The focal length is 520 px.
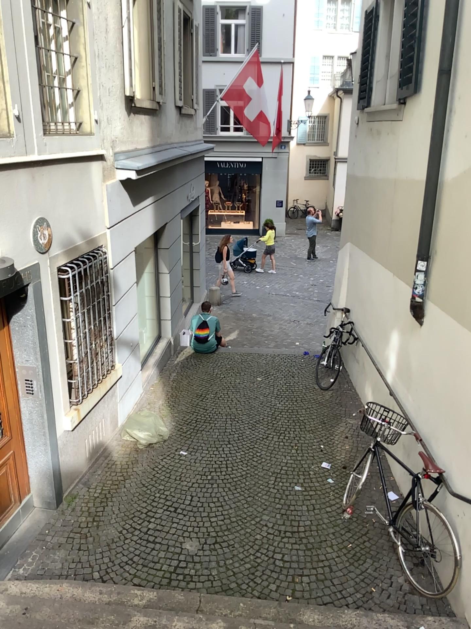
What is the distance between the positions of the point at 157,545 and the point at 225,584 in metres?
0.77

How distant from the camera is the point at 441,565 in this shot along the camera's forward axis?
13.0ft

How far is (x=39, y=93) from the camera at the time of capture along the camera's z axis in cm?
447

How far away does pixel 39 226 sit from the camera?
394 cm

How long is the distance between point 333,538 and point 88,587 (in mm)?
2052

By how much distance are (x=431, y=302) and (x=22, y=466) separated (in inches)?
152

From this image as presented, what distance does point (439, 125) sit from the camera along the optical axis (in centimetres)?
424

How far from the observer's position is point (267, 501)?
197 inches

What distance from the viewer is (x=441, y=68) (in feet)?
13.8

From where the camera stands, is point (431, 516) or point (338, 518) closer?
point (431, 516)

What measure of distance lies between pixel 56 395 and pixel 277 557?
2298 mm

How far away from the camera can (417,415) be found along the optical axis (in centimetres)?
464

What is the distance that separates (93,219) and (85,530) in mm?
2821

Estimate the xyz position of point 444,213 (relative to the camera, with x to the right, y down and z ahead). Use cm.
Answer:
(176, -79, 438)

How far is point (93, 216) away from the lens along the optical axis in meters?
4.95

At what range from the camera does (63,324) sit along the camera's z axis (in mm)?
4570

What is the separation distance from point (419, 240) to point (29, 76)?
11.1 ft

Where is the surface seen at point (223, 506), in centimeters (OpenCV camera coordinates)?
(-11, 187, 491)

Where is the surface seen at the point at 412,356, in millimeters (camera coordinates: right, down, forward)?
(1639, 449, 4805)

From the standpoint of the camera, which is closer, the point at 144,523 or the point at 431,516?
the point at 431,516
